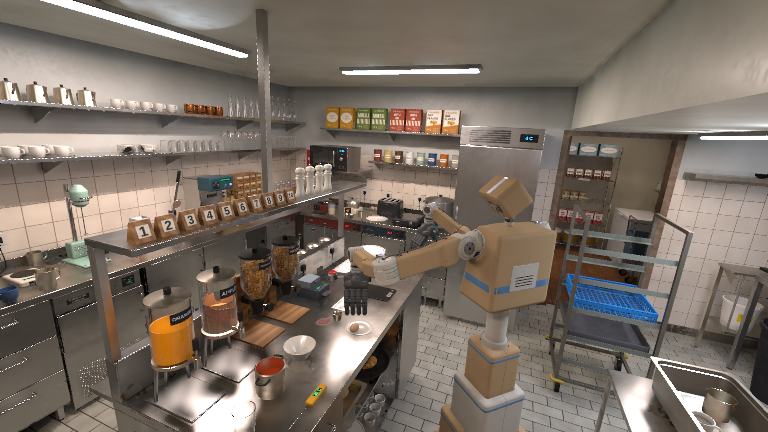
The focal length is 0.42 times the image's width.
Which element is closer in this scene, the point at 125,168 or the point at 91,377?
the point at 91,377

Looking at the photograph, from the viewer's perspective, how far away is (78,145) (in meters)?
2.527

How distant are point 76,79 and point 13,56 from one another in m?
0.335

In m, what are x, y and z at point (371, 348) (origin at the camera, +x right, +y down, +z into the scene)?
(-0.060, 0.637, 1.615)

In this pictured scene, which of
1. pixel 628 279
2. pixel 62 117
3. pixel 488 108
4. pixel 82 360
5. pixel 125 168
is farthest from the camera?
pixel 628 279

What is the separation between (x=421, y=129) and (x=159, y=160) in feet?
8.906

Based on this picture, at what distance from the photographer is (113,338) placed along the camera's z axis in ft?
3.865

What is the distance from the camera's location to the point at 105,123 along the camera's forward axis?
2.671 meters

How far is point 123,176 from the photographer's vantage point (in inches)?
111.98

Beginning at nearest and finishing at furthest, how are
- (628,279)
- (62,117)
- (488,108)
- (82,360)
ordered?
(82,360) < (62,117) < (488,108) < (628,279)

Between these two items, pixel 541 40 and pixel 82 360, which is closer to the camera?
pixel 541 40

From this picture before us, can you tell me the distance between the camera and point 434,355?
9.816 feet

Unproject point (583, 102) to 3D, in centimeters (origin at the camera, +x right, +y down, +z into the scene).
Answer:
(177.0, -100.7, 298.0)

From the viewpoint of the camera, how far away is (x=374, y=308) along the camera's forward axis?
197.3cm

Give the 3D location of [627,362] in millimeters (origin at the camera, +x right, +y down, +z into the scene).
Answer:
(2198, 1322, 3032)

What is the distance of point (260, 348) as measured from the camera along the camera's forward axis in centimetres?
156.8

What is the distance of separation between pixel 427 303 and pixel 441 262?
2.687 metres

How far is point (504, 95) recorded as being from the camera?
368.0 cm

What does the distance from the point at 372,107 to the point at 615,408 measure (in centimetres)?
381.0

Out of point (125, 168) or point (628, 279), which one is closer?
point (125, 168)

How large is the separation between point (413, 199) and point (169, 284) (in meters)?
2.762

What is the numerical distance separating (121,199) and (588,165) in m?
6.664

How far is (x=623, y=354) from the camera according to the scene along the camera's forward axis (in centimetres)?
289.3
